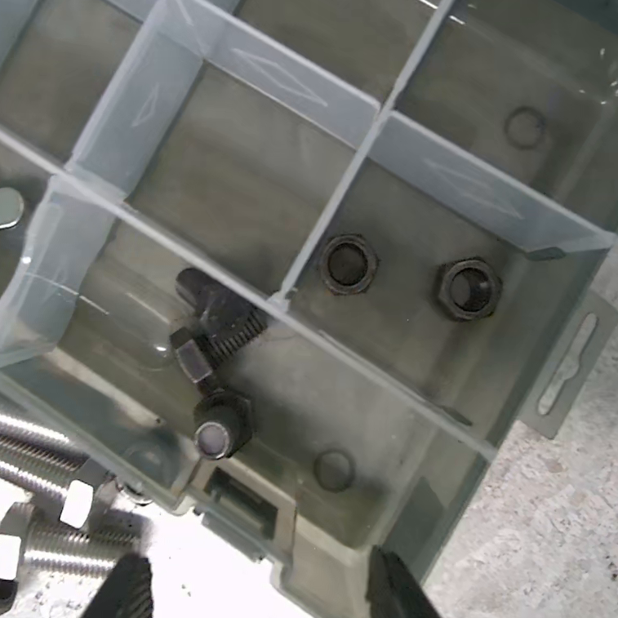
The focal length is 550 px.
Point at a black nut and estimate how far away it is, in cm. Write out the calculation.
Location: (469, 285)
Opposite edges: (461, 260), (476, 318)
Size in pixels = √((476 − 461)² + (318 − 260)²) = 60 px
Real size ≈ 2.1 cm
Distance from the camera = focal length × real size / size in pixels = 550 × 2.1 / 60 = 19.2 cm
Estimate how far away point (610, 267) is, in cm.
20.6
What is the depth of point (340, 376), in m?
0.210
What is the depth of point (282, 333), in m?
0.212
